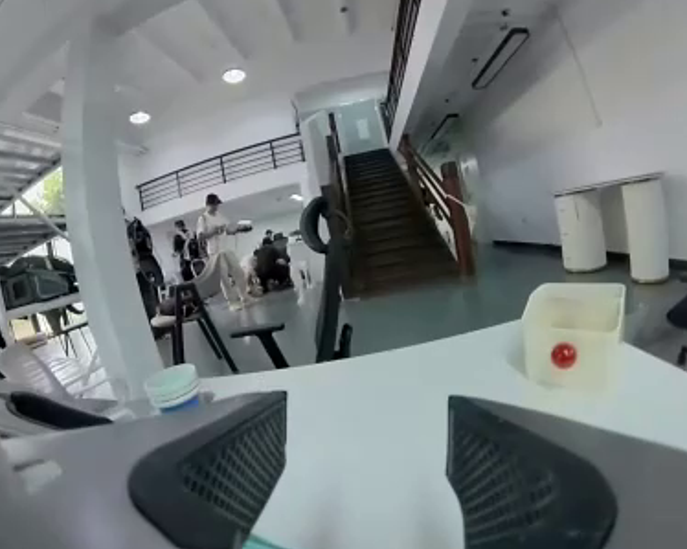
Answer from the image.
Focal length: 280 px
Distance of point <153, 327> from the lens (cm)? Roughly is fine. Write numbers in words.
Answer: One hundred fifty centimetres.
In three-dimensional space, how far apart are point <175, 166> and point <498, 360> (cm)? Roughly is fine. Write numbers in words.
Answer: Five hundred fifteen centimetres.
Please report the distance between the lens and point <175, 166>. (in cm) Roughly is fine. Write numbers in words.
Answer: Four hundred seven centimetres.
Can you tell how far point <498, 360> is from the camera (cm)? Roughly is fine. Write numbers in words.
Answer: Thirty-nine centimetres.
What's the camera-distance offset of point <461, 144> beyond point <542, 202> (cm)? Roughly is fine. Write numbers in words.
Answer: One hundred twenty-three centimetres.
